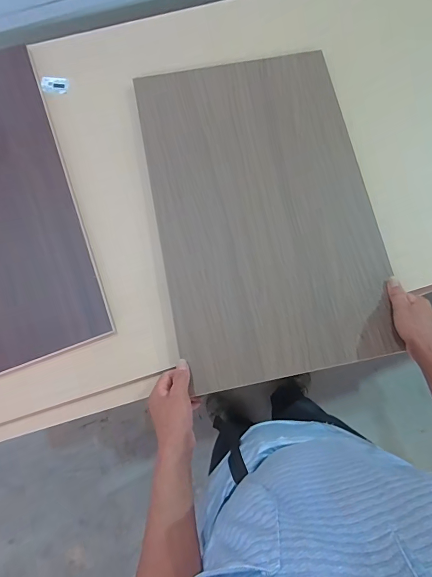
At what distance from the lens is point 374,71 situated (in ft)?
4.656

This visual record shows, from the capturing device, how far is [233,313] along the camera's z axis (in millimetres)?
640

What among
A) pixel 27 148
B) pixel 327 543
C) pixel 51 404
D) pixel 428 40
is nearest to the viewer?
pixel 327 543

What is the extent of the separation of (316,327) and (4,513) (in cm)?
151.2

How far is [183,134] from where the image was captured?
0.716 metres

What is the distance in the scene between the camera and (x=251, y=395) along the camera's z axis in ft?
4.595

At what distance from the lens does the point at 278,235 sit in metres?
0.659

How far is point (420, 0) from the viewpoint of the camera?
1.177 m

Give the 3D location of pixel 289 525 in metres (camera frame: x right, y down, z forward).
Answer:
(0.061, 0.194, 0.293)

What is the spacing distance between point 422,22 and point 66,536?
236.8cm

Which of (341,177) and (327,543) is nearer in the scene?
(327,543)

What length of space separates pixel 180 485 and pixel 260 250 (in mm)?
402

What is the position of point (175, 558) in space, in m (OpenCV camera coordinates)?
(-0.050, 0.337, 0.452)

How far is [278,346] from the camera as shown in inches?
24.76

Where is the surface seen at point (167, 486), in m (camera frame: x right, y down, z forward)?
(-0.066, 0.270, 0.490)

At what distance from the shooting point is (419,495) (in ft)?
0.910

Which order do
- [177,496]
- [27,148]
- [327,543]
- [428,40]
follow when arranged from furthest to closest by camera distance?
[428,40]
[27,148]
[177,496]
[327,543]

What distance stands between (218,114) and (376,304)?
49.7cm

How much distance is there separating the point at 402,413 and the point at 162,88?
145.9 cm

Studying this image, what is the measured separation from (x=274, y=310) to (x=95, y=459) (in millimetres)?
1240

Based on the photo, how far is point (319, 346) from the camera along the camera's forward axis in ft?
2.057

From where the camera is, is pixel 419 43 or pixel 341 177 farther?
pixel 419 43

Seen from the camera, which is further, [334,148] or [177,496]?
[334,148]
